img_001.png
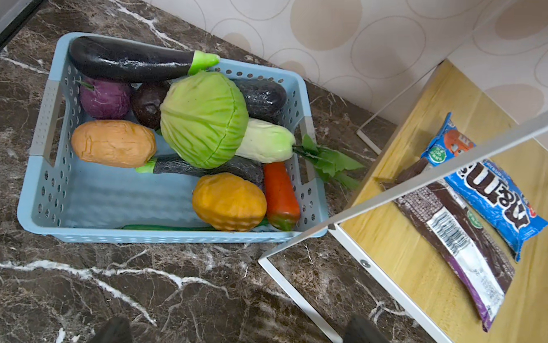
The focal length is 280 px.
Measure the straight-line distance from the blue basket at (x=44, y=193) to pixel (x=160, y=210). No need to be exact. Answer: 122 mm
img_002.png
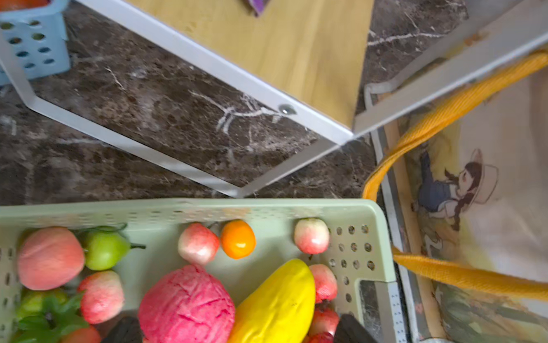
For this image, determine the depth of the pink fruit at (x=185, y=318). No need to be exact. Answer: 175 mm
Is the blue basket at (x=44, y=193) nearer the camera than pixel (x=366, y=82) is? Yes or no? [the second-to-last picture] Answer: Yes
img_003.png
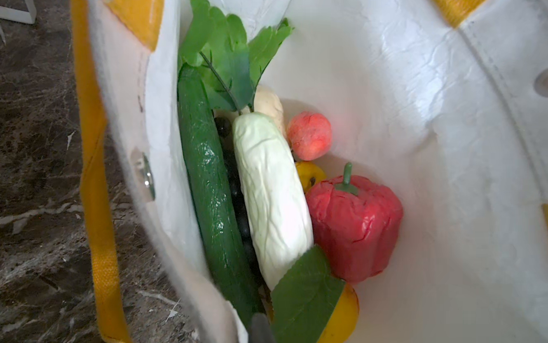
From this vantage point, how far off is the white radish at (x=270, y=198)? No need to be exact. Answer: 187 mm
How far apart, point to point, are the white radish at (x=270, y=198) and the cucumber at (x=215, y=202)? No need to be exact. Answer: 38 mm
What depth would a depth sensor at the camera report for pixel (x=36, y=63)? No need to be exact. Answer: 233 mm
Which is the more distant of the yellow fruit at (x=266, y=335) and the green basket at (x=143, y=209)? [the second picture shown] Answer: The yellow fruit
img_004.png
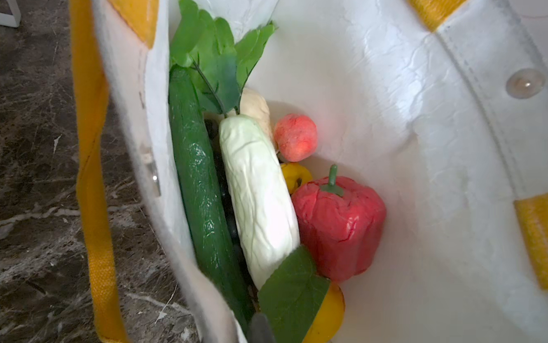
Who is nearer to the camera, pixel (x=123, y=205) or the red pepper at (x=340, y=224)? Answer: The red pepper at (x=340, y=224)
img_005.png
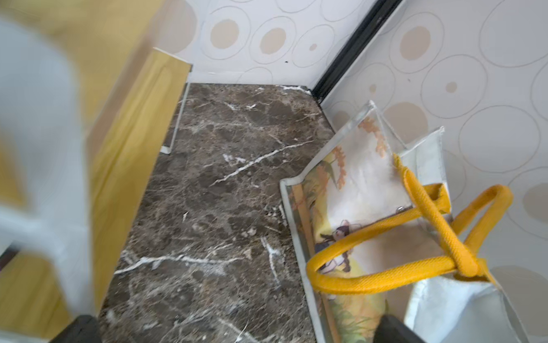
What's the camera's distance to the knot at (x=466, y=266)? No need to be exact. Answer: 295 mm
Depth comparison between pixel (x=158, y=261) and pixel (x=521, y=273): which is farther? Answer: Pixel (x=521, y=273)
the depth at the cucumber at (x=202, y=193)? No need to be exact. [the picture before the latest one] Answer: 186 mm
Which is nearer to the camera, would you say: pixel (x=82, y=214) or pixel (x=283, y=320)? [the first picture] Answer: Pixel (x=82, y=214)
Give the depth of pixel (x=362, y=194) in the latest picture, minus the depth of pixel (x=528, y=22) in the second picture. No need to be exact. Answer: 287 mm
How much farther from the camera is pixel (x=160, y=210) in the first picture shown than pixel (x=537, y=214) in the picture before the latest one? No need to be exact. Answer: 168 mm
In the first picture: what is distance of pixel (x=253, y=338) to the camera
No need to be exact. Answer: 316 mm
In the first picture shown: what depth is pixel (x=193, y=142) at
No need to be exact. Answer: 273 mm
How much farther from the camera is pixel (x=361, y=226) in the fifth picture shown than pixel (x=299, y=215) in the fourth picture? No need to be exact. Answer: 175 mm
